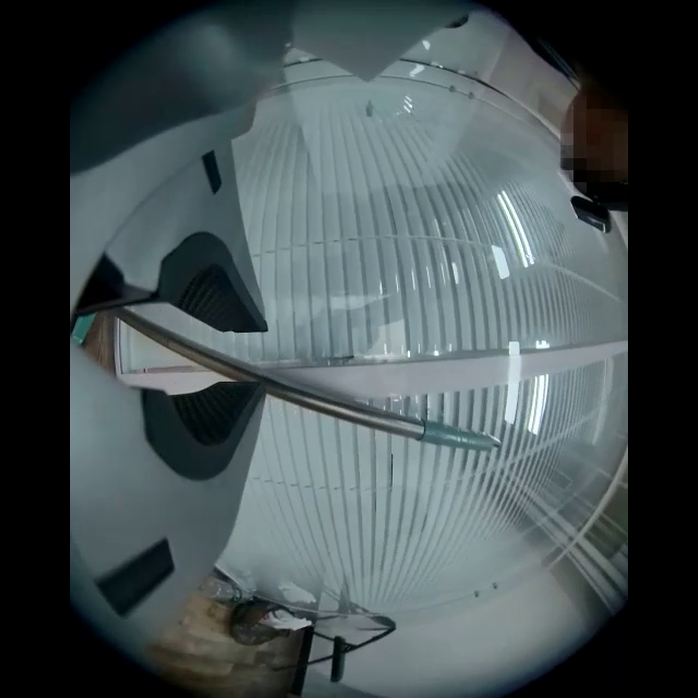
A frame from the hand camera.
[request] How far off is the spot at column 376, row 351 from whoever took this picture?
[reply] about 0.184 metres
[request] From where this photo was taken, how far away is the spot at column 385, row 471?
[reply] about 0.188 metres
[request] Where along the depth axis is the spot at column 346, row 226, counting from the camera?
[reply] about 0.181 metres
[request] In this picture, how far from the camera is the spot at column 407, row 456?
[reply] about 0.185 metres
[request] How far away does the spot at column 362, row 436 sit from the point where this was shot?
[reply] about 0.187 metres
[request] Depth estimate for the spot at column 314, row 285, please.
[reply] about 0.187 metres
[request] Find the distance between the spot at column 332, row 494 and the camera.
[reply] about 0.195 metres
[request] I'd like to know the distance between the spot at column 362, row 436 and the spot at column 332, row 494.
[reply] about 0.112 metres
